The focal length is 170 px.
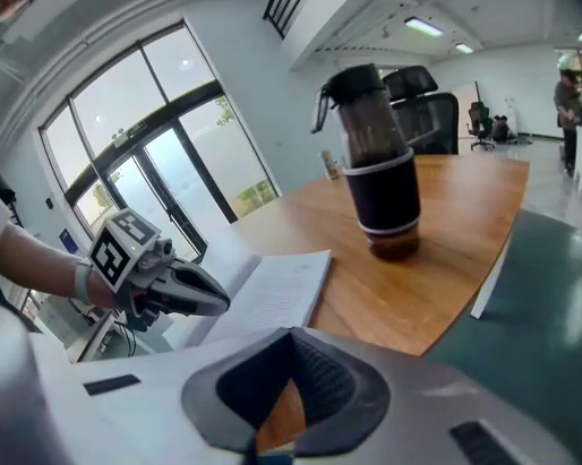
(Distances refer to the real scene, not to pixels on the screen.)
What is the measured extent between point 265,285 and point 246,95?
3.185 meters

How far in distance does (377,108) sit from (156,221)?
357.8 cm

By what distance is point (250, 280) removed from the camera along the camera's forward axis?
0.349 m

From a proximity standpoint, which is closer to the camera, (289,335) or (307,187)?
(289,335)

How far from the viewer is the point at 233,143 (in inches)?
111.94

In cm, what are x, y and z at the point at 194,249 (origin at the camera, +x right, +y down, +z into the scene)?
(-186.7, 30.7, 303.3)

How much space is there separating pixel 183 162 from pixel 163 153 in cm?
41.2

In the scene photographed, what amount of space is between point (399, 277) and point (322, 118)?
0.722 feet

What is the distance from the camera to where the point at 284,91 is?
2.512 metres

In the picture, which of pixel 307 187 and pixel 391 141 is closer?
pixel 391 141

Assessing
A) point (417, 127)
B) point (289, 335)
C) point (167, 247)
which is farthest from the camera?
point (417, 127)

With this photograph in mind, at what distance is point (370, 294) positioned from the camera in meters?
0.206

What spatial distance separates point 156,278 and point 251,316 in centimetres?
15.2

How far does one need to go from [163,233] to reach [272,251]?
3.283 metres

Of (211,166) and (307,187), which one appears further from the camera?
(211,166)

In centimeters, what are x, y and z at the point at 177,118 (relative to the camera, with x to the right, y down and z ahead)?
(-194.2, -200.7, 236.1)

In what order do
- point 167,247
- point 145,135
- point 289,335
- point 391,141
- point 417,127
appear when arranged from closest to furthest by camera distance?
point 289,335 → point 391,141 → point 167,247 → point 417,127 → point 145,135

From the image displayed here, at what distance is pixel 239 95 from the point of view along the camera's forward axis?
2.334 metres

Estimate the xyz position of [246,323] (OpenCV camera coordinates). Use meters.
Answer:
(-0.071, 0.143, 0.245)

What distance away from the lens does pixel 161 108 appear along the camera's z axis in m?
2.193

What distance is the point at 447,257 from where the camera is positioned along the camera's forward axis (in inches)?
7.45

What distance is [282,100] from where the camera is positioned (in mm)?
2548

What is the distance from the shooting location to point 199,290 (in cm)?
20.7
